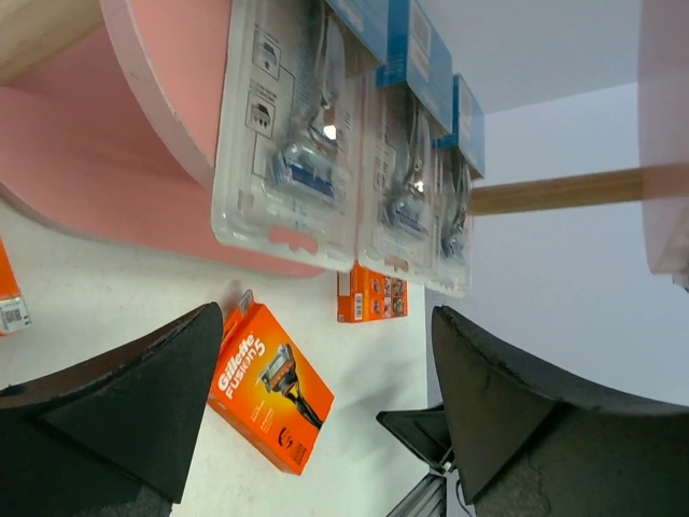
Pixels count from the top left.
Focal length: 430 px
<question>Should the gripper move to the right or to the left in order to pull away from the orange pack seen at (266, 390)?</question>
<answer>right</answer>
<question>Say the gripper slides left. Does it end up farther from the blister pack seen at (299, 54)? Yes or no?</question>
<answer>No</answer>
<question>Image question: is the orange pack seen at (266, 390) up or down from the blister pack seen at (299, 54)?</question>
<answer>down</answer>
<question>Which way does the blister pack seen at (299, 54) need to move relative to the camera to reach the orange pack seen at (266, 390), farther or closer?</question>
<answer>farther</answer>
